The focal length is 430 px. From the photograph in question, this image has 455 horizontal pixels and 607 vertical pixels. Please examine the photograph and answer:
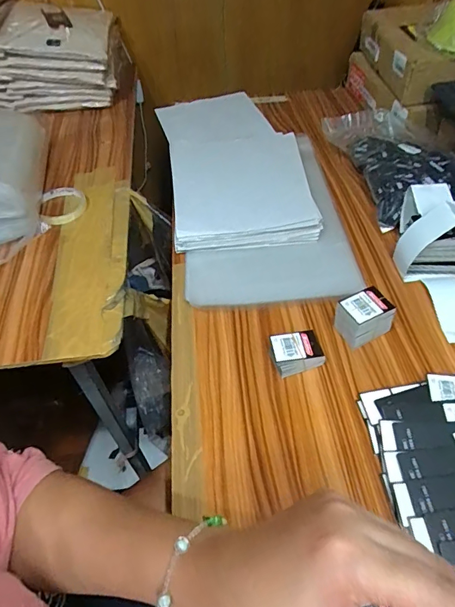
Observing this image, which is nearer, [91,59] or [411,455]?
[411,455]

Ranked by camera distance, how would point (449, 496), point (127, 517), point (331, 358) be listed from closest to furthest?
point (127, 517)
point (449, 496)
point (331, 358)

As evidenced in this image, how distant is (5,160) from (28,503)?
0.515 metres

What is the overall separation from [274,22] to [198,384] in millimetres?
1094

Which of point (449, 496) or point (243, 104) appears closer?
point (449, 496)

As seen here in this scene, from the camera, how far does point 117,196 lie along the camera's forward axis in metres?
0.718

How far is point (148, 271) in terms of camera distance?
2.793 ft

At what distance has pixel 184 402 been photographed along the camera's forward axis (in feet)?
1.500

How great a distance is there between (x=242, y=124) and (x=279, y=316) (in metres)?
0.490

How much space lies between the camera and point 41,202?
0.704 meters

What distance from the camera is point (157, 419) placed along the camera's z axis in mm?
718

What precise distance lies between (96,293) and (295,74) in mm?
1051

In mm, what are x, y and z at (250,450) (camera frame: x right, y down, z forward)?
(23, 146, 423)

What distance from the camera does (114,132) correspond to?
0.931m

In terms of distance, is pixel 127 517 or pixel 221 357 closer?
pixel 127 517

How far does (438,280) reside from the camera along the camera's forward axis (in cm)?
55.6

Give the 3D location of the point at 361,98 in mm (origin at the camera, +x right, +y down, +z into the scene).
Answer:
(285, -438, 910)

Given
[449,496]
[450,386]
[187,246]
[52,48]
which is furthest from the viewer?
[52,48]

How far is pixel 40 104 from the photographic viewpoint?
0.955m

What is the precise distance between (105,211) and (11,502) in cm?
49.4

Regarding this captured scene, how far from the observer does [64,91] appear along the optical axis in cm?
91.9

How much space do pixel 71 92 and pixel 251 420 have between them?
82.7 cm

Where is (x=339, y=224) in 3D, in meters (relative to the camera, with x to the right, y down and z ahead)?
(0.163, -0.114, 0.619)
